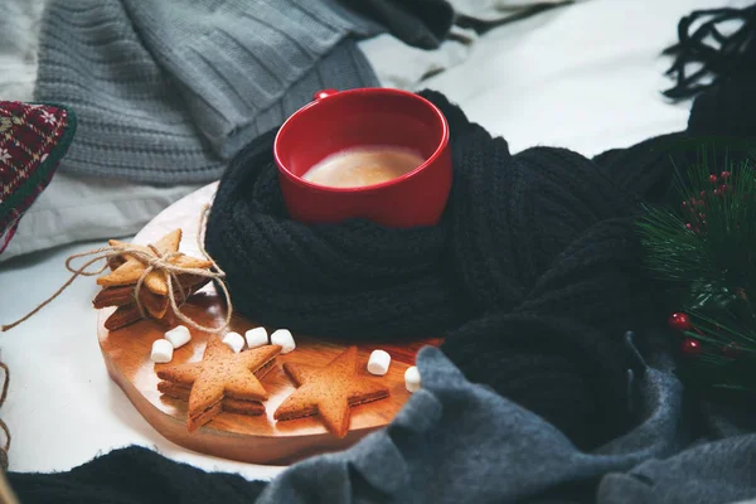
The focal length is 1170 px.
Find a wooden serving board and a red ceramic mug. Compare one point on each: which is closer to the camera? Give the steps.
Wooden serving board: pixel (276, 381), depth ≈ 69.4 cm
Red ceramic mug: pixel (362, 131), depth ≈ 77.8 cm
Depths: 69.4 < 77.8
Closer to the camera: wooden serving board
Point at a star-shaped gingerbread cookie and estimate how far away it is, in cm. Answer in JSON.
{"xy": [221, 378], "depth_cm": 66.9}
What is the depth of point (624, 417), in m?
0.660
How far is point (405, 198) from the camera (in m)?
0.693
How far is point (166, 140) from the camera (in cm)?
90.5
